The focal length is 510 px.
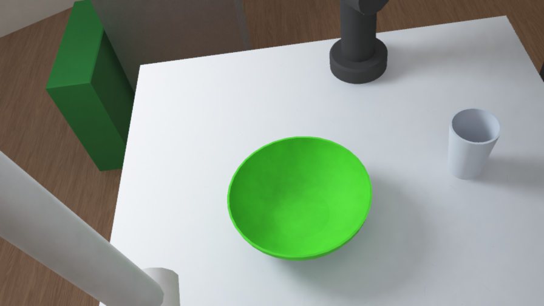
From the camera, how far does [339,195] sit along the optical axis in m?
0.741

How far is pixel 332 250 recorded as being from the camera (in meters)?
0.637

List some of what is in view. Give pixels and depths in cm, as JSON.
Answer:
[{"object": "bowl", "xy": [299, 198], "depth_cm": 75.4}]

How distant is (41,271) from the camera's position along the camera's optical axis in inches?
66.26

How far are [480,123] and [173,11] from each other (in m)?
1.180

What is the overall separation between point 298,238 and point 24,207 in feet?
1.449

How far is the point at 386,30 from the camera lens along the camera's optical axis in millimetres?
2216

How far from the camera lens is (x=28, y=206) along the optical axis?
12.90 inches

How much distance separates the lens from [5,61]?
95.94 inches

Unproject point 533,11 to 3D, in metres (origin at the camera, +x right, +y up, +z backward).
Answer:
(1.115, 0.602, -2.165)

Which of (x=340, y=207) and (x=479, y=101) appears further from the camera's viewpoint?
(x=479, y=101)

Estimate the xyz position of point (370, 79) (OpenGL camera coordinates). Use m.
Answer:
(0.170, 0.128, -0.881)

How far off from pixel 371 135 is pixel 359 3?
0.205 metres

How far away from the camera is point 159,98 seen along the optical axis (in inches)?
36.84

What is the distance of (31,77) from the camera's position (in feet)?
7.659

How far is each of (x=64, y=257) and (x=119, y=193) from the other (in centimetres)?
45.3

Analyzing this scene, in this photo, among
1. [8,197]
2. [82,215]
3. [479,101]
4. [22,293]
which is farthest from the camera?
[82,215]

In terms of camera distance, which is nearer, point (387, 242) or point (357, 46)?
point (387, 242)
